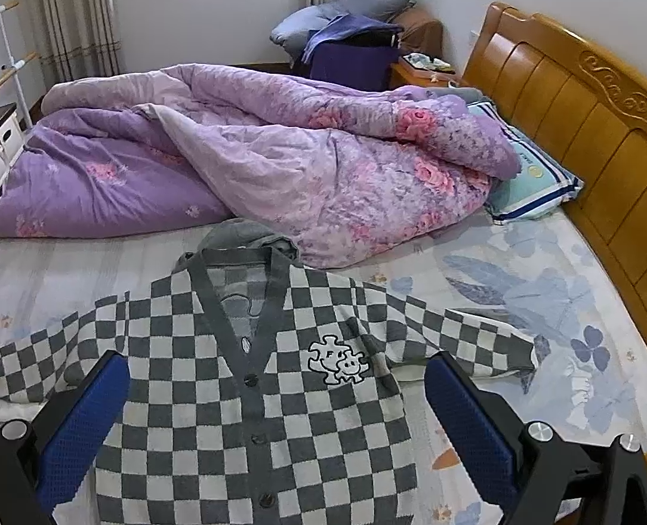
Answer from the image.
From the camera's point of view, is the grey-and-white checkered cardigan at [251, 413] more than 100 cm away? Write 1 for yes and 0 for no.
0

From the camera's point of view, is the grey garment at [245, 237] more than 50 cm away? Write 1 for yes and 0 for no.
1

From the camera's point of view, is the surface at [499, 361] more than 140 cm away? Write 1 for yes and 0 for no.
0

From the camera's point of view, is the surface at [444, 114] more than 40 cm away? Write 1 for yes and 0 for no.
1

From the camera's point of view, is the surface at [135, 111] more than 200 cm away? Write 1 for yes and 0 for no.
0

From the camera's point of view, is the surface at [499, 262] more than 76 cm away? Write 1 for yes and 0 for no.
1

